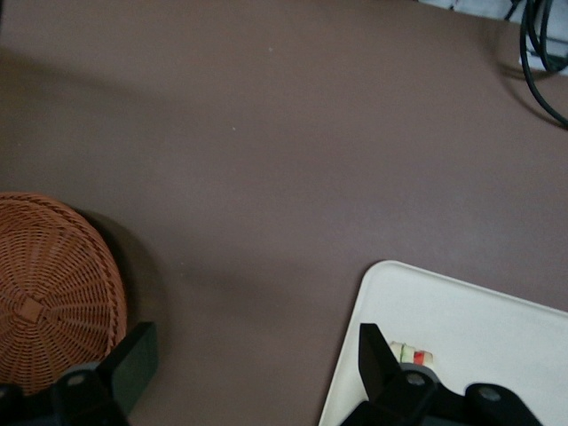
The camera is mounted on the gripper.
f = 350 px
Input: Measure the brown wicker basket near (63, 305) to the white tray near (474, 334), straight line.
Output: 49.7 centimetres
